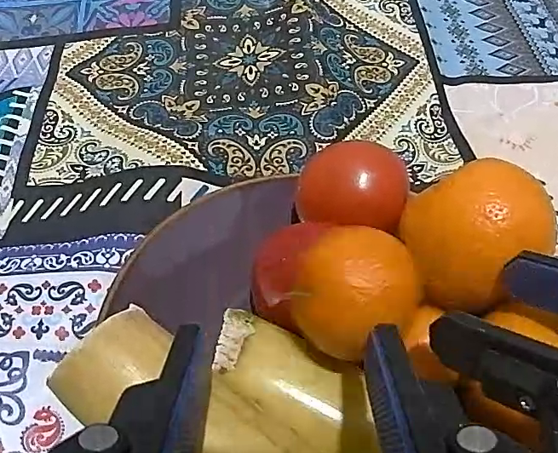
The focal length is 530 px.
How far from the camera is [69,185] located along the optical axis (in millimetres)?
236

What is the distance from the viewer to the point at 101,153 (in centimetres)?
24.8

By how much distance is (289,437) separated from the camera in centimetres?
13.4

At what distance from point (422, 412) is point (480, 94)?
0.258 meters

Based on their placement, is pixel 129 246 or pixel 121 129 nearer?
pixel 129 246

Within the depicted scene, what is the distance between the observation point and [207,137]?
10.07 inches

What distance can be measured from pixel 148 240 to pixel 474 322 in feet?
0.393

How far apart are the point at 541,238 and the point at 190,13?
245mm

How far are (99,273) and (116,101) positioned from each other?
0.121 meters

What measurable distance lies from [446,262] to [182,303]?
96 millimetres

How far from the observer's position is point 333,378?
0.153 meters

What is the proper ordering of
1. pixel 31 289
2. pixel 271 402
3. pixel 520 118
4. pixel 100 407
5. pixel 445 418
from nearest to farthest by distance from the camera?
pixel 445 418 → pixel 100 407 → pixel 271 402 → pixel 31 289 → pixel 520 118

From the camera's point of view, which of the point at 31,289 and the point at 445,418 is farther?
the point at 31,289

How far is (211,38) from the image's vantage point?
11.82 inches

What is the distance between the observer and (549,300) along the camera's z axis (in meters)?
0.156

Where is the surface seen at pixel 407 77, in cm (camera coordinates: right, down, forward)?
(7.8, -9.0, 30.1)

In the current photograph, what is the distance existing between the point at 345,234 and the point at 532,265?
64mm

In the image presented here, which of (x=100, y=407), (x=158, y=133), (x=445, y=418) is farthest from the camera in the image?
(x=158, y=133)

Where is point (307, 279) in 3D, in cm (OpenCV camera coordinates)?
(0.9, 1.7, 16.7)

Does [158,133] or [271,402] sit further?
[158,133]

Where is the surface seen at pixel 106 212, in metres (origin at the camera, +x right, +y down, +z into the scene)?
(-0.074, -0.006, 0.217)

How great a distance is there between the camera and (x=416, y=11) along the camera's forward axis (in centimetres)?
32.6

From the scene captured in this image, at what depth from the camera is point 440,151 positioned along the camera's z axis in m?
0.277
